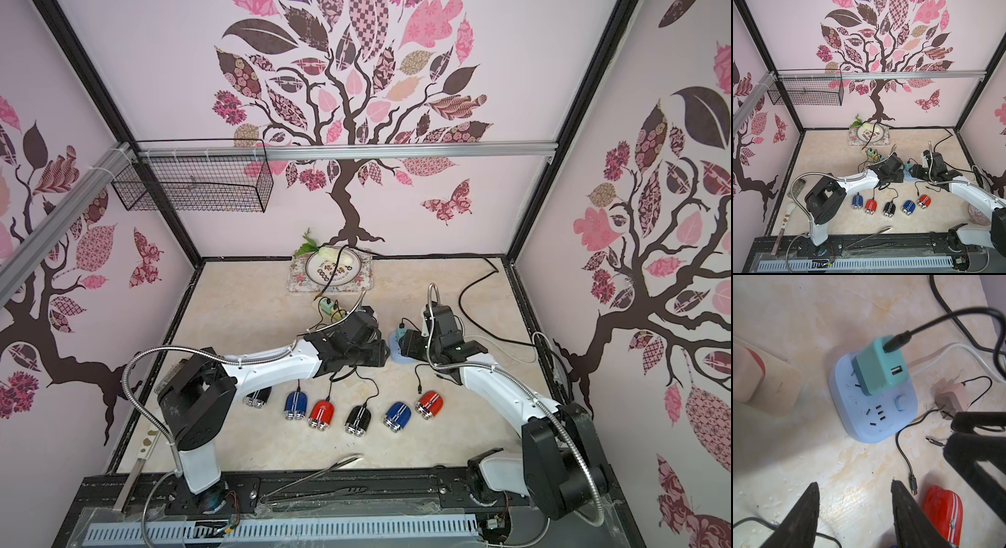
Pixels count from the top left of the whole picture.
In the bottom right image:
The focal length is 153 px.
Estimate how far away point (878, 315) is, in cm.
22.4
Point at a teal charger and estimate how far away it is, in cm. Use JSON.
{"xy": [881, 367], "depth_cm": 12.2}
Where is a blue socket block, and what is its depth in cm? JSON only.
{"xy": [869, 423], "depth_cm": 16.3}
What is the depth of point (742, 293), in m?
0.155
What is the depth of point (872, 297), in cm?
22.4
